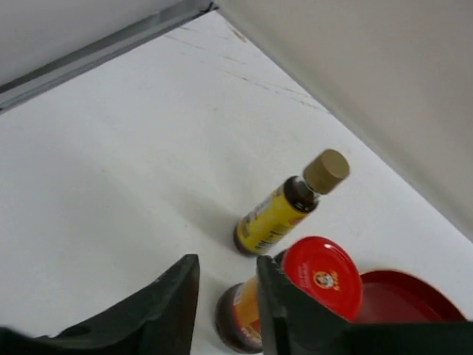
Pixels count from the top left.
- What is the current distance between the fingertips and the small yellow-labelled sauce bottle at [296, 198]? In cm, please. Just the number.
= 17.5
- Horizontal alignment with the red-lidded jar at [317, 265] requires moving which way, left or right?
= right
- Is the tan cap at [327, 170] within a radius of 30 cm around the gripper fingertips?
= Yes
- how far forward must the claw go to be level with the red-lidded jar at [317, 265]
In cm, please. Just the number.
= 5.7
